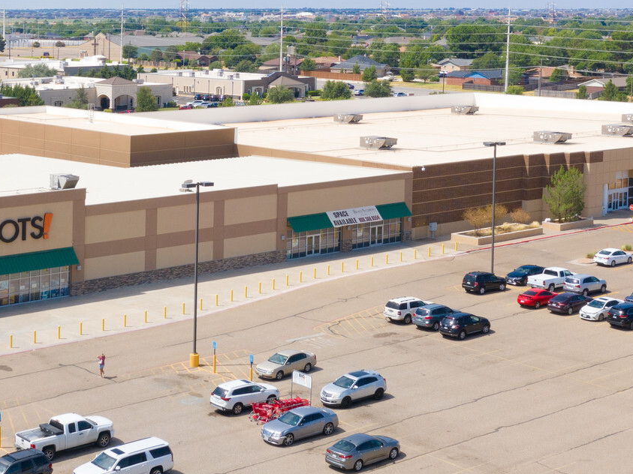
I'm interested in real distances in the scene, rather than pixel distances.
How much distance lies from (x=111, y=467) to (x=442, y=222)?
1764 inches

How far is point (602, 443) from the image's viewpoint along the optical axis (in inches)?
1515

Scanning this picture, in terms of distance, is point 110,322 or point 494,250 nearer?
point 110,322

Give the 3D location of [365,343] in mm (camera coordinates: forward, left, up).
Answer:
(49668, -2095, -4661)

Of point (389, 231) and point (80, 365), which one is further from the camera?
point (389, 231)

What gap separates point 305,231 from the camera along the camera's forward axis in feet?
217

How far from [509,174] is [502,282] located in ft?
62.5

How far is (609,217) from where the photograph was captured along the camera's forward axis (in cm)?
8139

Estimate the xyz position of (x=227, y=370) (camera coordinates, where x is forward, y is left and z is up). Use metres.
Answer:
(44.94, 3.60, -5.39)

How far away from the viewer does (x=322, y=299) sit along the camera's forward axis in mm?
57090

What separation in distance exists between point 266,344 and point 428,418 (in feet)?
35.0

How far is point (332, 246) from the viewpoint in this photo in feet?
226

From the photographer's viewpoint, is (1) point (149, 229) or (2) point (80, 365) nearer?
(2) point (80, 365)

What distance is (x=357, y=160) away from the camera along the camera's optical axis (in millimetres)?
75262

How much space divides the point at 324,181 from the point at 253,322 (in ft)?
57.6

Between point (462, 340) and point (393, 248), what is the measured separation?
2022 cm

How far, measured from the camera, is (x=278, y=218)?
65170 millimetres

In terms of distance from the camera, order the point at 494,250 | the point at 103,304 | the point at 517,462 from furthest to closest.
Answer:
1. the point at 494,250
2. the point at 103,304
3. the point at 517,462

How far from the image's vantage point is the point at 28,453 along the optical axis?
3309 cm

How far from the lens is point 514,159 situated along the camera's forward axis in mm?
77557

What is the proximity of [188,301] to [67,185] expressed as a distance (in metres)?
9.04

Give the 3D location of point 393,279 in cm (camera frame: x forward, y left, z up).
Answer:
(6141, -411, -229)

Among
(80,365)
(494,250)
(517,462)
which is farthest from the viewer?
(494,250)
